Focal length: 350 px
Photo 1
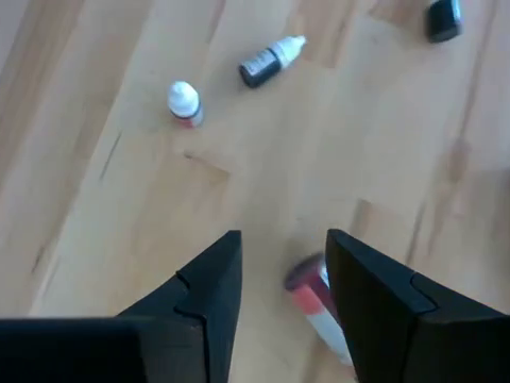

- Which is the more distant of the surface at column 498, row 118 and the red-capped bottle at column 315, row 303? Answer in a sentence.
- I'd go with the surface at column 498, row 118.
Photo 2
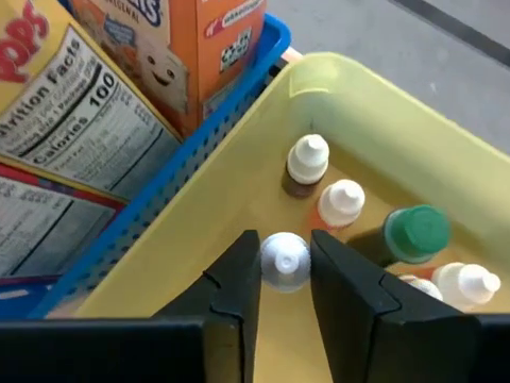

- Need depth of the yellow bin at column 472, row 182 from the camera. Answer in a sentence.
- Its depth is about 0.13 m.
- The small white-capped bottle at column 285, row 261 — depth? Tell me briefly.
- 0.10 m from the camera.
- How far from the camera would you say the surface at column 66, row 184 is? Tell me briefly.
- Somewhere near 0.11 m.
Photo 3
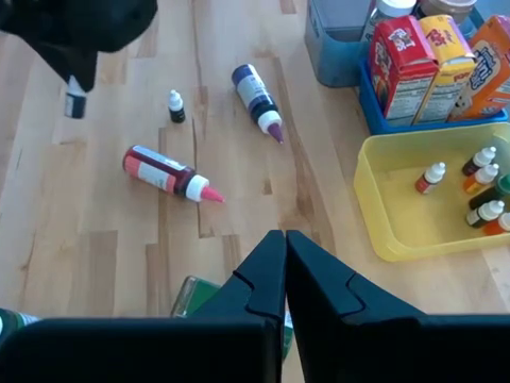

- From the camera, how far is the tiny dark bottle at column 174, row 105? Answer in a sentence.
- It's roughly 0.42 m from the lens.
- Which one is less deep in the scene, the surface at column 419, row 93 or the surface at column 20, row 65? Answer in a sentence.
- The nearer one is the surface at column 419, row 93.
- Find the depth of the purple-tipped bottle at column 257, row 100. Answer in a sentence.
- I'd estimate 0.42 m.
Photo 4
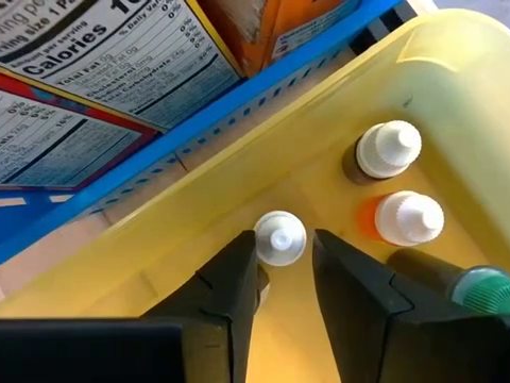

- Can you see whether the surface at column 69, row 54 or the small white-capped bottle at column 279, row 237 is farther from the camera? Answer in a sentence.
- The small white-capped bottle at column 279, row 237 is more distant.
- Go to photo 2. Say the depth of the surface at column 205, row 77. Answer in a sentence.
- The camera is 0.13 m from the surface at column 205, row 77.
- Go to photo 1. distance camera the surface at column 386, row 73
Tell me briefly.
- Roughly 0.24 m from the viewpoint.
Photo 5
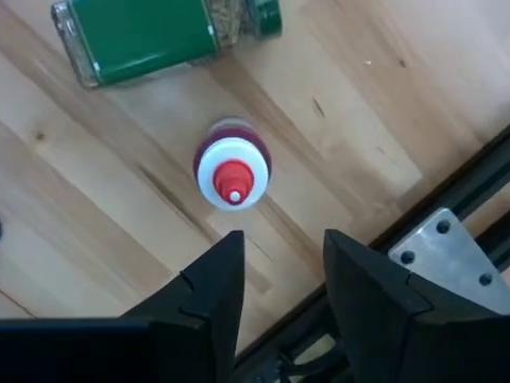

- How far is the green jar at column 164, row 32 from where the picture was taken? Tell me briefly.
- Close to 0.16 m.
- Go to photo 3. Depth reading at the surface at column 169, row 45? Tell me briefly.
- Approximately 0.51 m.
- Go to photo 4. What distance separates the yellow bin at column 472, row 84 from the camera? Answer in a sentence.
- The depth is 0.09 m.
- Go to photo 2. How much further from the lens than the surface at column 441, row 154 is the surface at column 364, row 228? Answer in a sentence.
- The surface at column 364, row 228 sits 0.04 m further back.
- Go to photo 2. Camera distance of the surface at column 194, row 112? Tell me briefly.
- 0.14 m from the camera.
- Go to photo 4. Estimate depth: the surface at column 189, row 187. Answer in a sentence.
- It's roughly 0.08 m from the lens.
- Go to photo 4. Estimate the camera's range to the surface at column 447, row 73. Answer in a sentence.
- The camera is 0.10 m from the surface at column 447, row 73.
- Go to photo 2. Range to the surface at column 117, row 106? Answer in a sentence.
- The surface at column 117, row 106 sits about 0.11 m away.
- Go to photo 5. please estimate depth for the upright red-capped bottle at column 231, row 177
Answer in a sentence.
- It's about 0.16 m away.
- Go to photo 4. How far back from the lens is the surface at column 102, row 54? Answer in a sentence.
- I'd say 0.07 m.
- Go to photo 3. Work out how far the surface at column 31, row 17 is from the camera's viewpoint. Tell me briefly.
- Estimated at 0.25 m.
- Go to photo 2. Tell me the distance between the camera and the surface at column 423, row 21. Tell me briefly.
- 1.28 m or so.
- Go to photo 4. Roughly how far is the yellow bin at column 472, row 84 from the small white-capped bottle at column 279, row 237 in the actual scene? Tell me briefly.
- About 0.07 m, straight-line.
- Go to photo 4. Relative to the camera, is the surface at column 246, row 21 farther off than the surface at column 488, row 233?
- no
